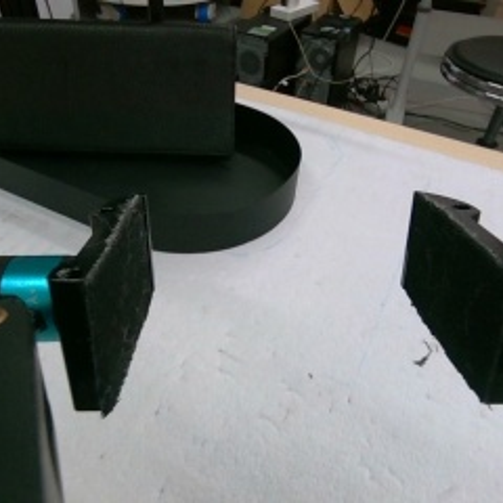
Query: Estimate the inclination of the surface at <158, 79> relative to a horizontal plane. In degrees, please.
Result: 63°
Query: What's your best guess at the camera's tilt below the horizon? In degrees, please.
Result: 42°
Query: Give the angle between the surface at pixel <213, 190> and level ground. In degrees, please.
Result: 1°
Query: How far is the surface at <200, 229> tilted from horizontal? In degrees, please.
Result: 90°
